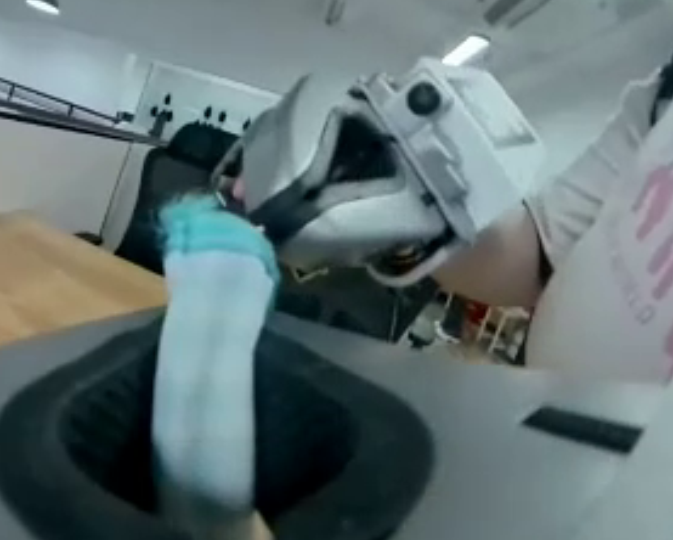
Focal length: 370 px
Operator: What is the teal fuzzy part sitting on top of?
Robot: The teal fuzzy part is on top of a pale, soft-looking upright object.
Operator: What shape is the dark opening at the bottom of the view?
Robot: Roughly a rounded square
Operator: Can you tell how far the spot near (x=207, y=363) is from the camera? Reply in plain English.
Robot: Estimated at 3.2 inches.
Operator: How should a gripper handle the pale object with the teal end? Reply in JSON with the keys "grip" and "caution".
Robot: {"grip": "close gently around the pale middle section", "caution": "avoid snagging or pulling the fuzzy teal end"}
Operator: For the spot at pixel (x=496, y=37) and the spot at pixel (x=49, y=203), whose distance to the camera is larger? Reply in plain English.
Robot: The spot at pixel (x=496, y=37).
